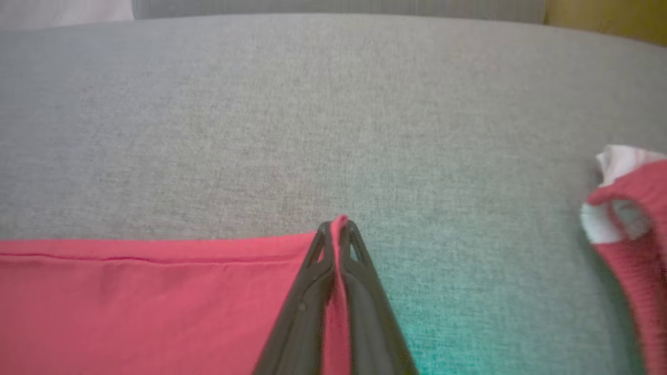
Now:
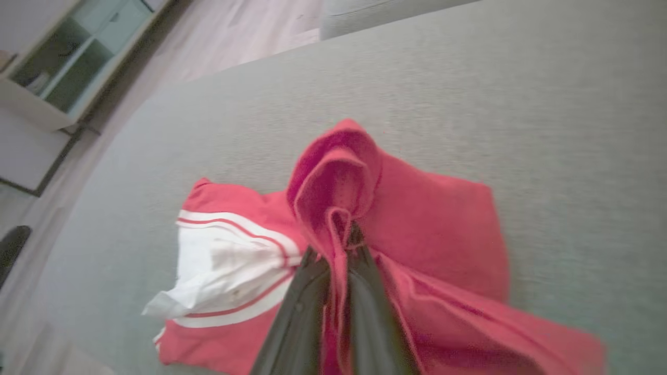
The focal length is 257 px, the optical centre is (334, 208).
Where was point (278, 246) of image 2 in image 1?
out of view
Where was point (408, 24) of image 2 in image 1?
[210, 30]
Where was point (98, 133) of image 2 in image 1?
out of view
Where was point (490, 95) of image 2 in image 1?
[291, 222]
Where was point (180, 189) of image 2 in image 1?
out of view
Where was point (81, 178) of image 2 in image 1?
out of view
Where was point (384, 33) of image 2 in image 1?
[170, 36]
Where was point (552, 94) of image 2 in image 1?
[388, 237]
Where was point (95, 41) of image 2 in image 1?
out of view
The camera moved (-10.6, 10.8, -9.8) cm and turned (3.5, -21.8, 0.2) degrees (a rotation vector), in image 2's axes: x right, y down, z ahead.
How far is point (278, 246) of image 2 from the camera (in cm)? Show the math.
Match in image 1: out of view, so can't triangulate
Depth: about 19.3 cm
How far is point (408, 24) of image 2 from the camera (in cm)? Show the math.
Match in image 1: (210, 30)
Lens distortion: small
With the camera's turn undone = (210, 30) rotated by (-3.5, 21.8, -0.2) degrees = (318, 68)
Parallax in x = 318 - 408 = -90 px
Pixels from centre = 318 - 334 = -16 px
Depth = (focal length * move right - pixels from centre * move ahead) / parallax = (257 * (-10.6) - (-16) * (-9.8)) / (-90) = (-2724.2 - 156.8) / (-90) = -2881 / (-90) = 32.0 cm
